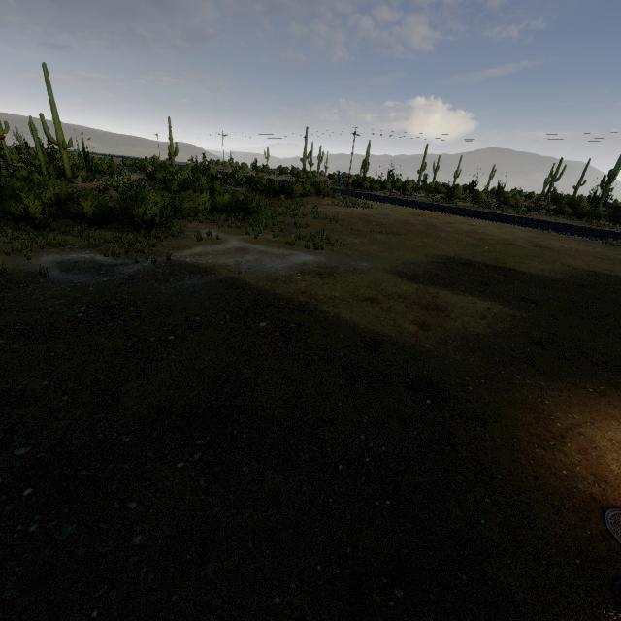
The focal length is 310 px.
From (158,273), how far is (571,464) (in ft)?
35.9

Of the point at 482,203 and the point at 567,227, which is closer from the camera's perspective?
the point at 567,227

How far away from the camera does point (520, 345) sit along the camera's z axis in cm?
740

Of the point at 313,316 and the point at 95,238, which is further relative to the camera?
the point at 95,238

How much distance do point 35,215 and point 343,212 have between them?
19.8 metres

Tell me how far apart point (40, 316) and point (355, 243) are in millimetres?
13225

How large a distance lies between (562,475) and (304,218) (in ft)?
66.8

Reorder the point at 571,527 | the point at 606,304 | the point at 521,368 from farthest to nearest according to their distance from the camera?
the point at 606,304 → the point at 521,368 → the point at 571,527

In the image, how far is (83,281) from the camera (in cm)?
913

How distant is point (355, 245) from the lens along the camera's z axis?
16.0 metres

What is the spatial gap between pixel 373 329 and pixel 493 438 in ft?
11.8

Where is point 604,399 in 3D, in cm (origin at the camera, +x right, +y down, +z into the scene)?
(531, 161, 562)

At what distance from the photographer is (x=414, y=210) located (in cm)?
2981

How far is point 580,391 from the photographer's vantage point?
19.1 ft

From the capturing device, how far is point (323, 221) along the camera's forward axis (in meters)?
21.6

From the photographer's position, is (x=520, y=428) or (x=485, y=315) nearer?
(x=520, y=428)

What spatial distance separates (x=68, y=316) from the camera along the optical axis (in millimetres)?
7027

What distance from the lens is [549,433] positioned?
187 inches

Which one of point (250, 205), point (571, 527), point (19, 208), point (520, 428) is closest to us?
point (571, 527)

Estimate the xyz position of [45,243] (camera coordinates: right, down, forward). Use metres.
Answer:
(-10.30, -2.62, 12.05)

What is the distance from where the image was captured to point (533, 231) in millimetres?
23094

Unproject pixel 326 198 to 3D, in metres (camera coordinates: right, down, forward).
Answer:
(1.65, -11.57, 32.06)

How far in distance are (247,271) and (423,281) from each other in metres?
6.33
